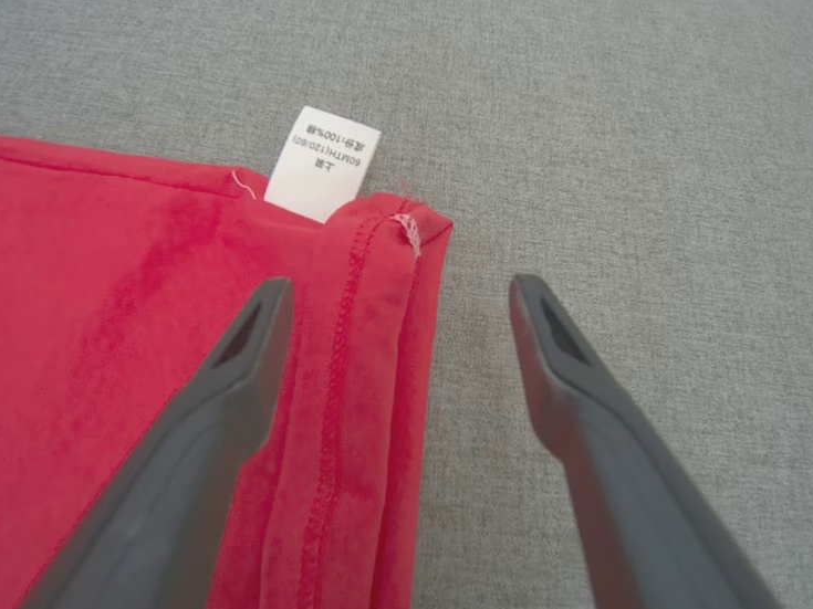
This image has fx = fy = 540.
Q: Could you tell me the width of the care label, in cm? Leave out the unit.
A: 2.6
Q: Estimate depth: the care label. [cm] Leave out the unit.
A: 16.7
